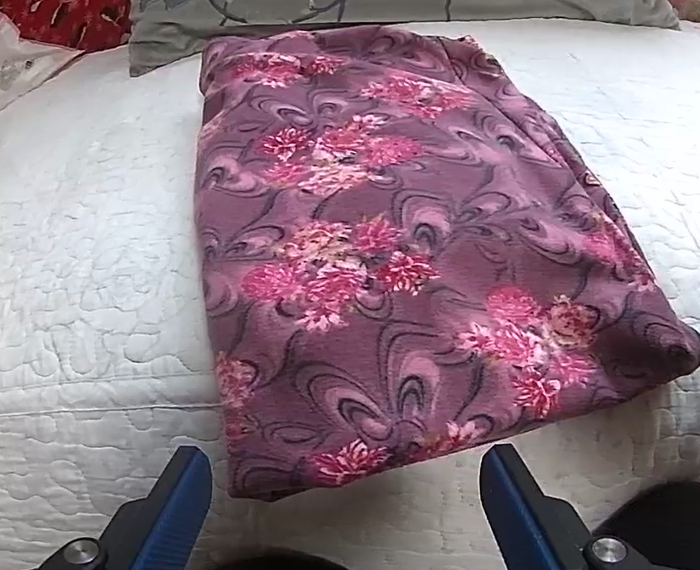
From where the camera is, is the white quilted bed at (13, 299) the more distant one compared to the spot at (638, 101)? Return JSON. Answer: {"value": false}
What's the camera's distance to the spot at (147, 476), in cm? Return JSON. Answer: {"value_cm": 22.1}
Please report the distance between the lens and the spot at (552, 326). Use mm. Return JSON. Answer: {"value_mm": 198}
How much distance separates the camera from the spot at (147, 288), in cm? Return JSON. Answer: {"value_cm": 25.7}
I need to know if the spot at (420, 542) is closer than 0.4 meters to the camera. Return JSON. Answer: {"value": true}
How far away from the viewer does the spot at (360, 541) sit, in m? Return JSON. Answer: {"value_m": 0.209}
